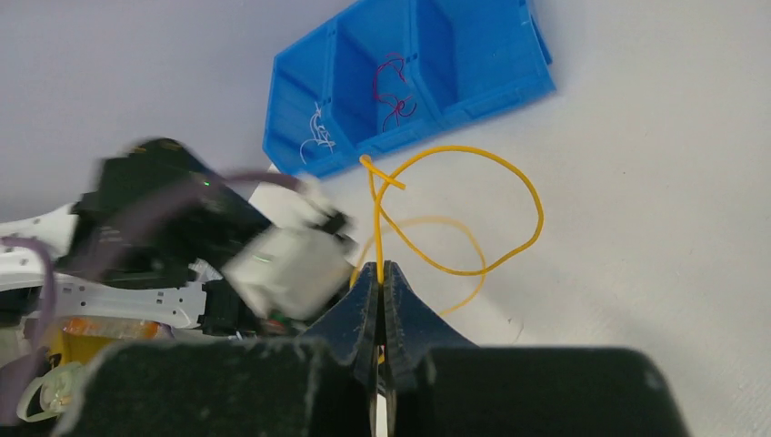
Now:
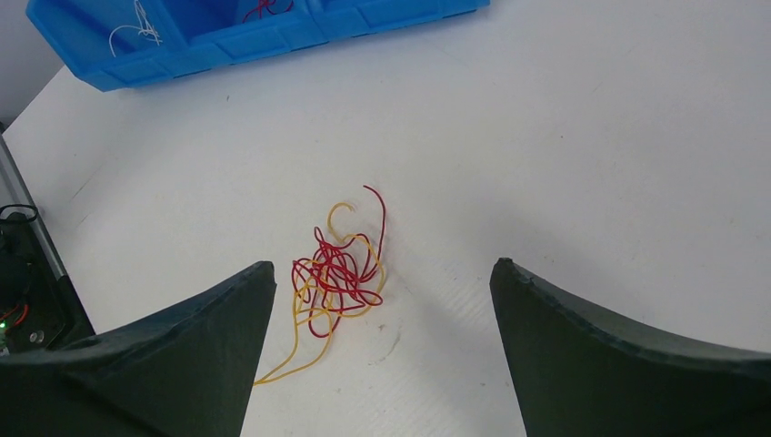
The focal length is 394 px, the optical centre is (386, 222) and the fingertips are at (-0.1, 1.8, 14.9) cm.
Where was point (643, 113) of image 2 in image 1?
[683, 145]
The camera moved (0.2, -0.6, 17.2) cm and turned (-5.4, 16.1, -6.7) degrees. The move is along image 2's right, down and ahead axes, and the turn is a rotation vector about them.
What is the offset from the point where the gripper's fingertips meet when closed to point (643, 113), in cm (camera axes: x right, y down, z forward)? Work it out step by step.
In image 1: (683, 145)
Lens distortion: small
Corrected for the turn = (683, 145) rotated by (5.4, -16.1, 6.7) degrees = (548, 145)
Disparity in x = 548 - 643 = -95 px
Pixels from centre = 548 - 386 = 162 px
Depth = (focal length * move right - pixels from centre * move ahead) / disparity = (394 * 0.2 - 162 * 17.2) / (-95) = (78.8 - 2786.4) / (-95) = -2707.6 / (-95) = 28.5 cm
Right of the camera ~ 18.8 cm
Down from the camera ~ -8.0 cm
Offset = (right, down, depth) - fingertips = (18.8, -8.0, 28.5) - (-0.1, 1.8, 14.9) = (18.9, -9.8, 13.6) cm
Would the fingertips close on that exact spot? no
